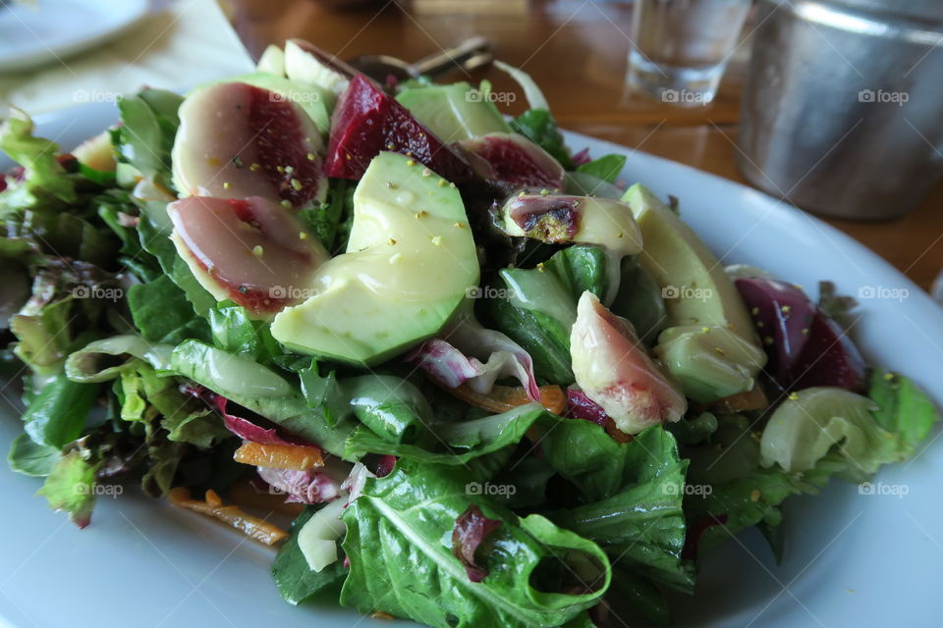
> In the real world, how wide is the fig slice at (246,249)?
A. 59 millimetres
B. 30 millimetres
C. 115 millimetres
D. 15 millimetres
B
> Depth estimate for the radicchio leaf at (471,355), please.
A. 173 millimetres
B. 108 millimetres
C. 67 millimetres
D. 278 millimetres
D
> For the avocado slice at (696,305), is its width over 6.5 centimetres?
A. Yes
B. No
B
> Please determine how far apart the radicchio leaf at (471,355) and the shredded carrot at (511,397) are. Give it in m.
0.016 metres
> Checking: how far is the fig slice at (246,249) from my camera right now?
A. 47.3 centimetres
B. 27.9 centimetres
B
